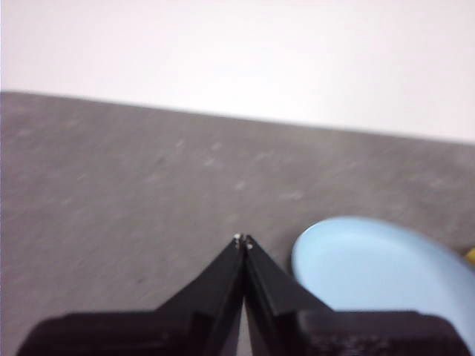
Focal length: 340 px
With respect to the fingers, the plate @ x=375, y=271 is located on the right.
The fingertips would come level with the plate @ x=375, y=271 after a forward move of 187 millimeters.
